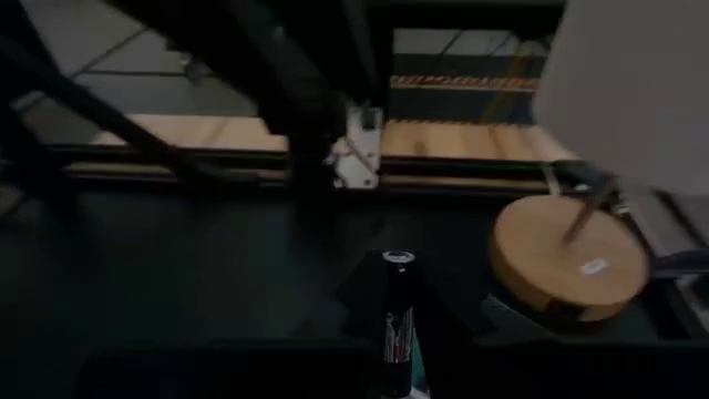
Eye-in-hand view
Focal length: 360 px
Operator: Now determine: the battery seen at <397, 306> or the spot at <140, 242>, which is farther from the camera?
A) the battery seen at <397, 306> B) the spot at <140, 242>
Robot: B
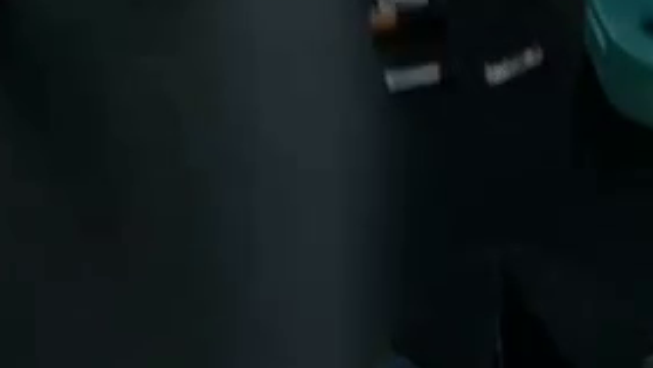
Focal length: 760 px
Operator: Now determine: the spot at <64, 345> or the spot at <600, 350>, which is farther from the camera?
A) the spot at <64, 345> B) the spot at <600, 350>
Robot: A
